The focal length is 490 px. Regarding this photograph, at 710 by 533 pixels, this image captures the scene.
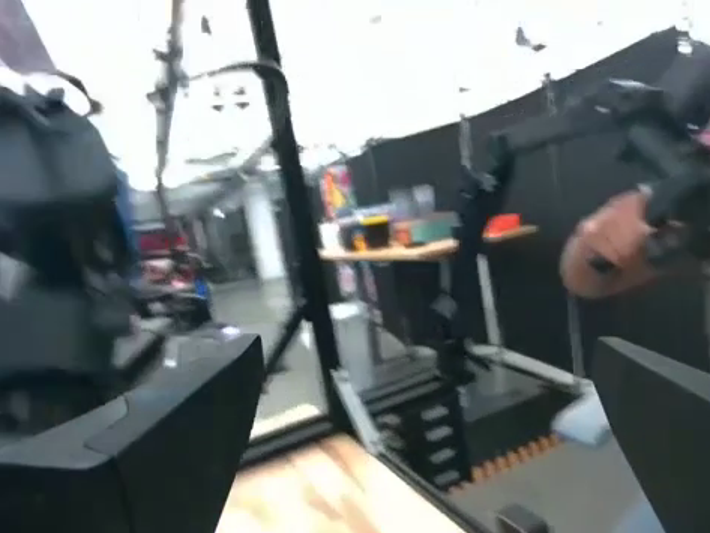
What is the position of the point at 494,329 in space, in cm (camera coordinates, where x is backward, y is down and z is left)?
(-372.9, 49.2, -109.3)

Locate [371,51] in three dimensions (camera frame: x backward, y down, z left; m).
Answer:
(-4.093, -1.804, -0.146)

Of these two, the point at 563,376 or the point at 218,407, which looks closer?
the point at 218,407

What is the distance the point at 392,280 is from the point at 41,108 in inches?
148.24

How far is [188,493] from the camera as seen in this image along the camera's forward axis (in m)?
0.076

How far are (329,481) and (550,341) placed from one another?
2812mm

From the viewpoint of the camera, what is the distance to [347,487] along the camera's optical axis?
2.141ft

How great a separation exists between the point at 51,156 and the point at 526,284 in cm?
333.2

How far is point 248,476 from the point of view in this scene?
73.5 cm

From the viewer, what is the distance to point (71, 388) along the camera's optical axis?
0.851ft

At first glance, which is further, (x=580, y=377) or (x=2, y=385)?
(x=580, y=377)

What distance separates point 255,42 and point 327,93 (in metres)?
3.747

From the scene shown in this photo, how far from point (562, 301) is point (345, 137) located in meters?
2.429

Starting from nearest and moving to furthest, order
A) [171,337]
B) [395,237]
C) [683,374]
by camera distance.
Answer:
[683,374] → [171,337] → [395,237]

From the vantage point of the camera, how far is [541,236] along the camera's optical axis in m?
3.058

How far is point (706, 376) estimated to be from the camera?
79 mm

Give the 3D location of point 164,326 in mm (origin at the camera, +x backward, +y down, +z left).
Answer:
(-1456, 176, 555)

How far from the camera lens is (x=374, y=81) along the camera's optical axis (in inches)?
164.04

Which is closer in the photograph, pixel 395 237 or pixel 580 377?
pixel 580 377

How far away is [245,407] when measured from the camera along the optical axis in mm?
97

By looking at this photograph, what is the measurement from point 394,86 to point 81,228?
4.150 m

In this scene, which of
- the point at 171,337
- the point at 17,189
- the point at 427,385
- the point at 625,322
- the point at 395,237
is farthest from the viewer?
the point at 395,237

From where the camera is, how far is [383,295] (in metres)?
4.083
